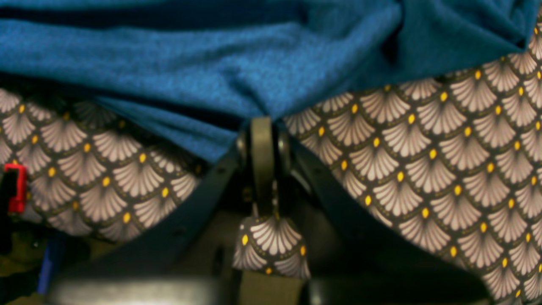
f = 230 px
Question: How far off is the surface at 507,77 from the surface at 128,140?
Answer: Approximately 27 cm.

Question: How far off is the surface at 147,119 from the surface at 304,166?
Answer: Approximately 11 cm.

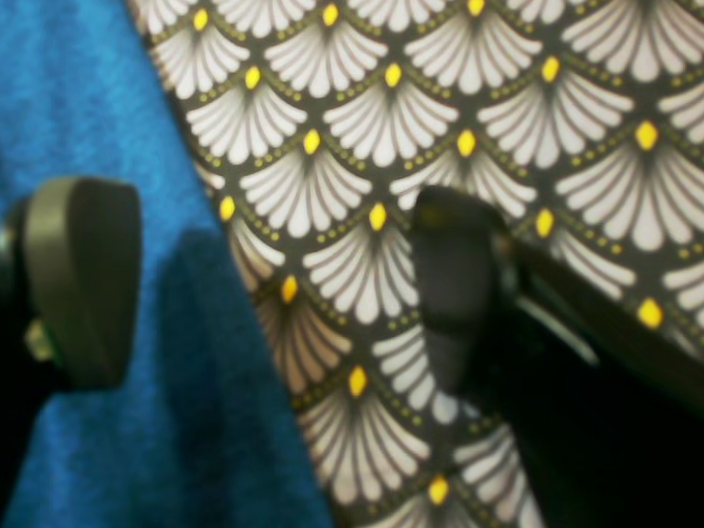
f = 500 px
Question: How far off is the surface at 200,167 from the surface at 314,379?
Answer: Approximately 6 cm.

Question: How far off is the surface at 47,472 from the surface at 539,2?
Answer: Approximately 17 cm.

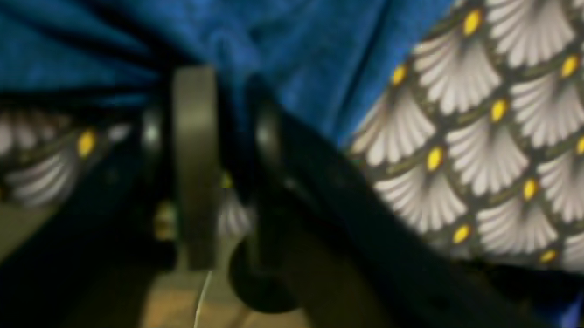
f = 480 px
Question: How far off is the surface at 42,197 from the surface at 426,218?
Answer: Approximately 11 cm.

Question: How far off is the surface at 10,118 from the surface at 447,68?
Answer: Approximately 12 cm.

